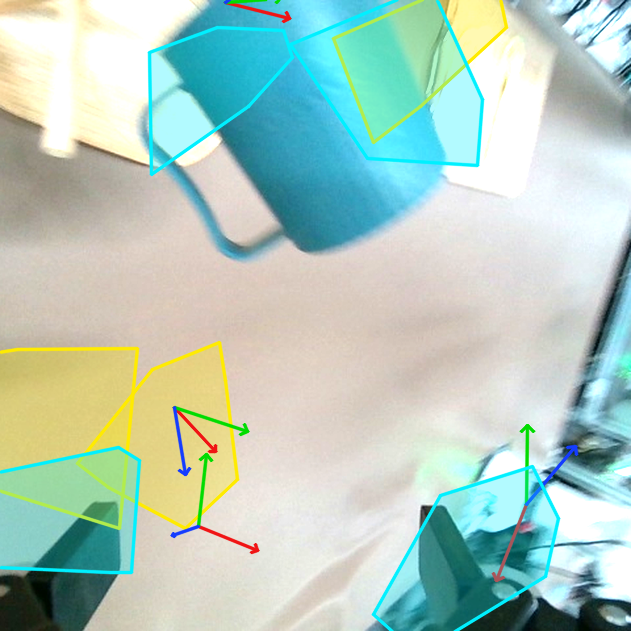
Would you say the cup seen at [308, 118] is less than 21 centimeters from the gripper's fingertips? Yes
